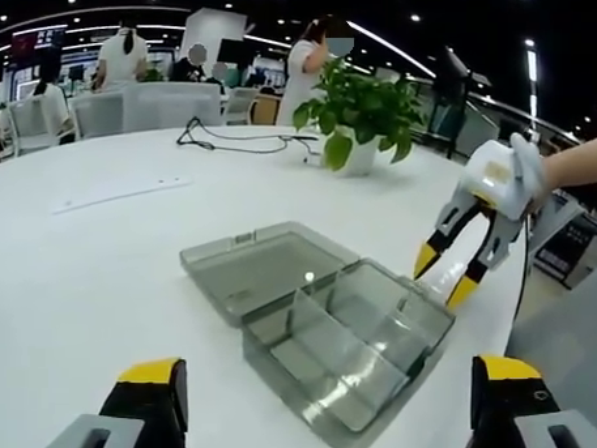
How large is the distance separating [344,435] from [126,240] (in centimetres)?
33.1

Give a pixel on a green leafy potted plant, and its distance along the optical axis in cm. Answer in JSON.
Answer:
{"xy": [358, 118], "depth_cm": 62.0}

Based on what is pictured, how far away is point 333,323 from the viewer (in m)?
0.192

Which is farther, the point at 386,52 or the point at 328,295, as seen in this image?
the point at 386,52

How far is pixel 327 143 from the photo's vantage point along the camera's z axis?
0.651 m

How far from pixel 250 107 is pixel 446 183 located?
8.241ft

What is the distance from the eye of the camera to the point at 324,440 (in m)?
0.147

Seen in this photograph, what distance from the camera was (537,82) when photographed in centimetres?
303.7

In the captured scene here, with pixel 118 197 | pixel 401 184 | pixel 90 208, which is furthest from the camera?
pixel 401 184

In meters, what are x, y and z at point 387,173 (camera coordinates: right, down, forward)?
(0.283, -0.167, 0.844)

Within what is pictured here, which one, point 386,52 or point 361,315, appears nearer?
point 361,315

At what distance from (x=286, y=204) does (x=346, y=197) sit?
0.488 ft

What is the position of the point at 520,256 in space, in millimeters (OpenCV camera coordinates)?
(501, 68, 473)

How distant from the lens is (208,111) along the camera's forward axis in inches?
43.43

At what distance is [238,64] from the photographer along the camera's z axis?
3.256m

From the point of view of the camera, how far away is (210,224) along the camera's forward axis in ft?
1.263

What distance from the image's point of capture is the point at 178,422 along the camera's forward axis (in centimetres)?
7.0

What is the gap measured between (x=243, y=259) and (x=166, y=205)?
21.4cm
